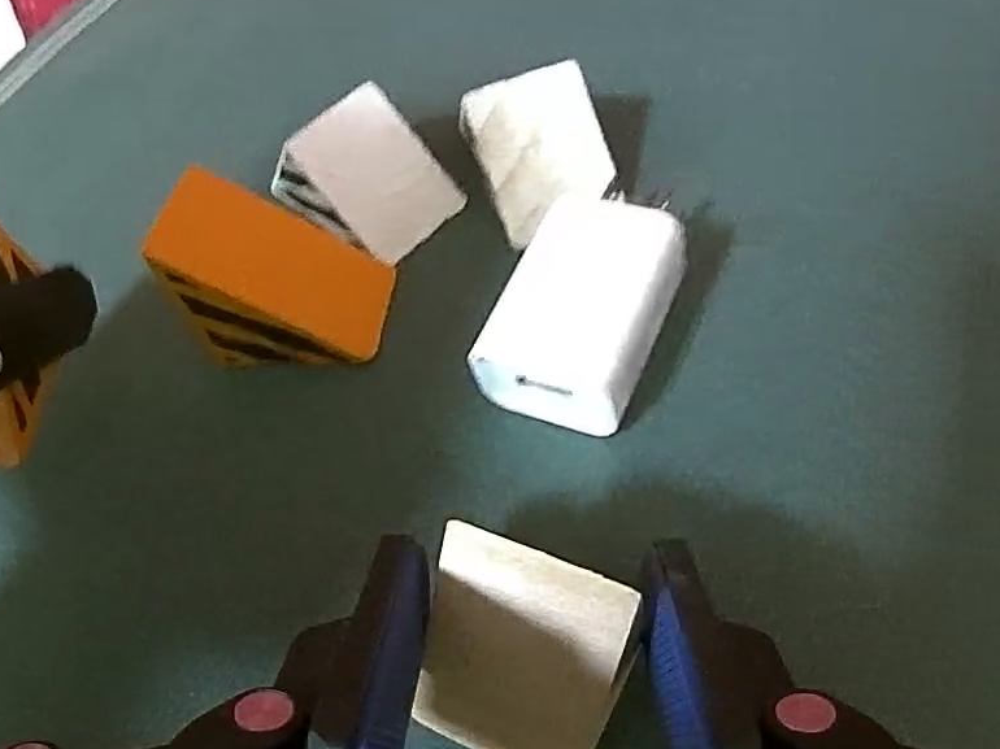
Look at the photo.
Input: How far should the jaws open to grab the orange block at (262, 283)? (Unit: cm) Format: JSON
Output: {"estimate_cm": 3.9}
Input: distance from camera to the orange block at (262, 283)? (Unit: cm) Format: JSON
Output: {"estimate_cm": 16.8}
